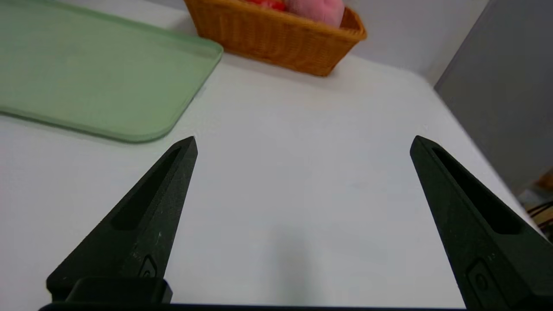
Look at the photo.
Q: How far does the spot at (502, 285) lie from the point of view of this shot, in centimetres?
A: Approximately 6.6 cm.
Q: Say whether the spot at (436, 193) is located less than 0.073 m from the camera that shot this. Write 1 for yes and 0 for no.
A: 0
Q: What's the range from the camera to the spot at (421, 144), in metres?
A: Approximately 0.110 m.
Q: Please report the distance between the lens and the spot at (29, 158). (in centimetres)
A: Approximately 21.8 cm.
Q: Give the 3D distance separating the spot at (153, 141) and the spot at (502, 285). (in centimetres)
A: Approximately 26.5 cm.
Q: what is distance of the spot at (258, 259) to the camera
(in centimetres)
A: Approximately 20.1 cm.
